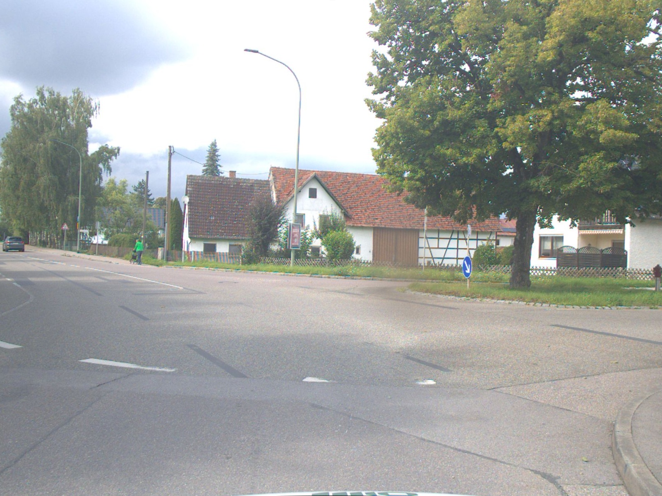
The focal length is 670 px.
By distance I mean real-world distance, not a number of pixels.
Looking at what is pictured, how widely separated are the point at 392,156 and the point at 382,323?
961cm

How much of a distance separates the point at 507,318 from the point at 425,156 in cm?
698

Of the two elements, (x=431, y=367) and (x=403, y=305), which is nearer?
(x=431, y=367)

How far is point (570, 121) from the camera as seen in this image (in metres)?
17.5

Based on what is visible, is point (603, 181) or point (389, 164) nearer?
point (603, 181)

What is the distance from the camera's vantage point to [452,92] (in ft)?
62.1

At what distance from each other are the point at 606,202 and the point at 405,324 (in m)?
11.8

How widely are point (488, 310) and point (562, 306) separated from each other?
9.45 ft

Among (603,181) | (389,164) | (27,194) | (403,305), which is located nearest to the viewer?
(403,305)

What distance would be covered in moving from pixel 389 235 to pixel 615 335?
47.8 m

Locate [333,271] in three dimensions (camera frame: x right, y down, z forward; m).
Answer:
(0.12, 1.04, 31.20)

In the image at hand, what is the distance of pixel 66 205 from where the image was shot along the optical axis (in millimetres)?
77687

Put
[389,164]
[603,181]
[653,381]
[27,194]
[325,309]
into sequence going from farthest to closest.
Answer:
[27,194] > [389,164] > [603,181] > [325,309] > [653,381]

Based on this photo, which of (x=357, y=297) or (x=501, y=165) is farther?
(x=501, y=165)

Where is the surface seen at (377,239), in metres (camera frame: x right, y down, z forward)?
(4.12, -0.66, 58.72)

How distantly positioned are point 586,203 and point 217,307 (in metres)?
10.7

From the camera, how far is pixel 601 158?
55.6 ft

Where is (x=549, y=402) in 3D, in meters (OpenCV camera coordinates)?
(2.09, 1.41, 6.41)

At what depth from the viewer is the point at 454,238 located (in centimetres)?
6072

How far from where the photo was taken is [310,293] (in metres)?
19.5

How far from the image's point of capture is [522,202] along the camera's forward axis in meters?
20.0

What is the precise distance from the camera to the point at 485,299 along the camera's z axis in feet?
58.3

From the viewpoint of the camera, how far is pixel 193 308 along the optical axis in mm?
14873
